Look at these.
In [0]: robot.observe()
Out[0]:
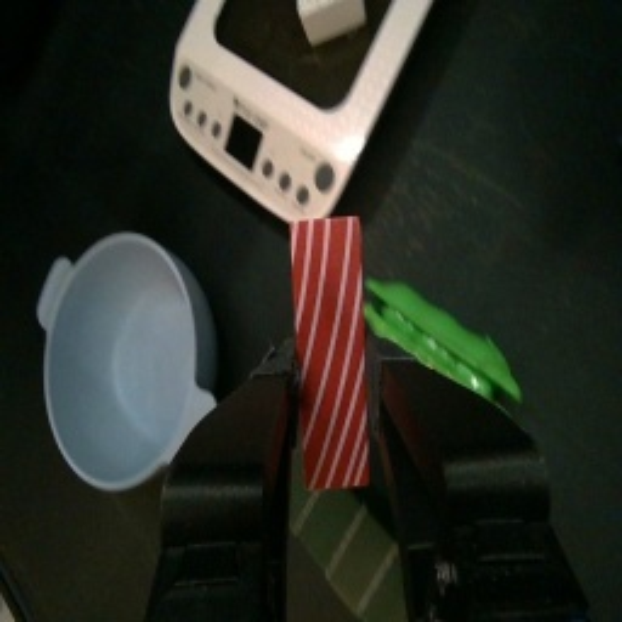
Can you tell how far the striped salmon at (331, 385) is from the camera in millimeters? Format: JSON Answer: {"result_mm": 131}
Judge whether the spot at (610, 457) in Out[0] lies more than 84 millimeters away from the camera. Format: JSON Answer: {"result": true}
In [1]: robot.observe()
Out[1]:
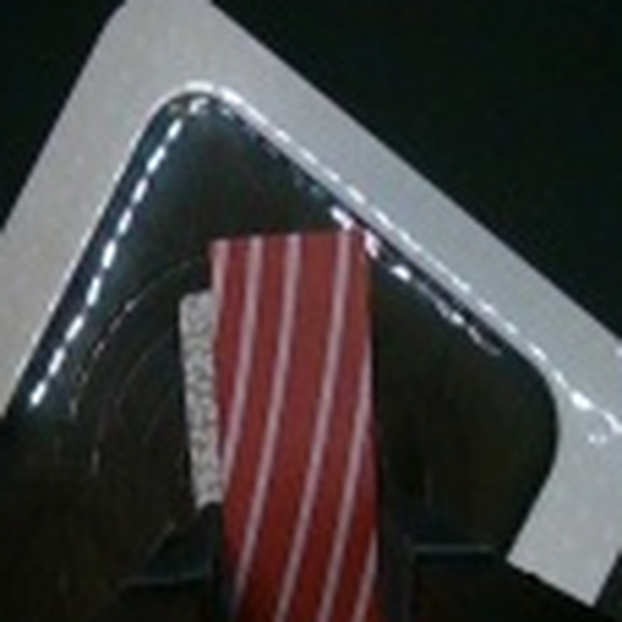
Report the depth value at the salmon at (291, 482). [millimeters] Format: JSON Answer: {"result_mm": 130}
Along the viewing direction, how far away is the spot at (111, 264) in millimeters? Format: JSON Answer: {"result_mm": 210}
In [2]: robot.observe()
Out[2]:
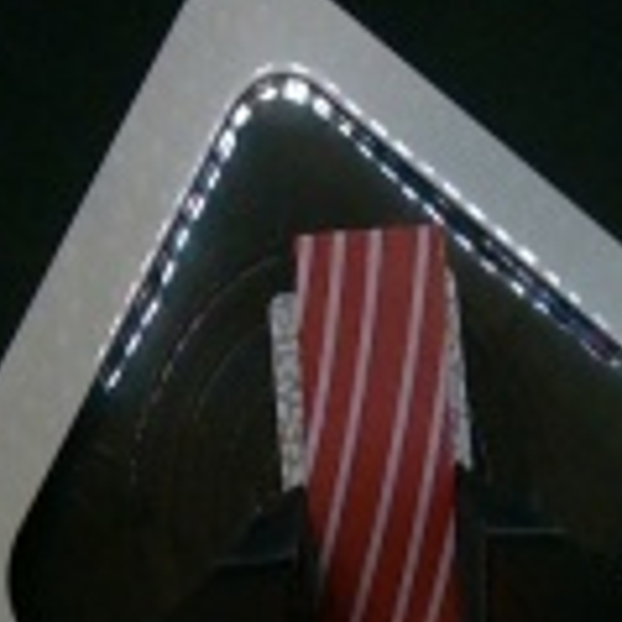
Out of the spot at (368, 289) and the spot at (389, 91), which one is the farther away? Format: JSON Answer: {"result": "spot at (389, 91)"}
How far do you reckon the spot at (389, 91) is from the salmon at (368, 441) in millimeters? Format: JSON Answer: {"result_mm": 78}
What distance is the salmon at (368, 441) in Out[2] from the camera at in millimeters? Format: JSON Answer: {"result_mm": 130}
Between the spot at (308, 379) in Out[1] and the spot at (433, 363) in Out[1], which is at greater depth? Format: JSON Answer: {"result": "spot at (433, 363) in Out[1]"}
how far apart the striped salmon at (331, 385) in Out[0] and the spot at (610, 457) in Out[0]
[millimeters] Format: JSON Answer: {"result_mm": 183}
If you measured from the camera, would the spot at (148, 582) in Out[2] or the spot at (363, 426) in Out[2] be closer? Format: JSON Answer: {"result": "spot at (363, 426) in Out[2]"}
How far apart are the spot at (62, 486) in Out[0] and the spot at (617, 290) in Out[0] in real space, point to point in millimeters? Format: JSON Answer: {"result_mm": 423}
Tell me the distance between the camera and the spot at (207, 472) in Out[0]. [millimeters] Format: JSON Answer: {"result_mm": 74}
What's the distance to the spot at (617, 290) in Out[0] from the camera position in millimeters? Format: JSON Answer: {"result_mm": 217}
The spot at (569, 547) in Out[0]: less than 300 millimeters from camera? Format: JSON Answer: {"result": true}
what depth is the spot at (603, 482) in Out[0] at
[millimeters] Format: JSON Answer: {"result_mm": 209}
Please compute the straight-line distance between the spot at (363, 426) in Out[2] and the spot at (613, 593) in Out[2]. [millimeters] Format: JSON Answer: {"result_mm": 46}
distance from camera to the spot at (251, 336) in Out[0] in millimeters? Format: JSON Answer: {"result_mm": 281}
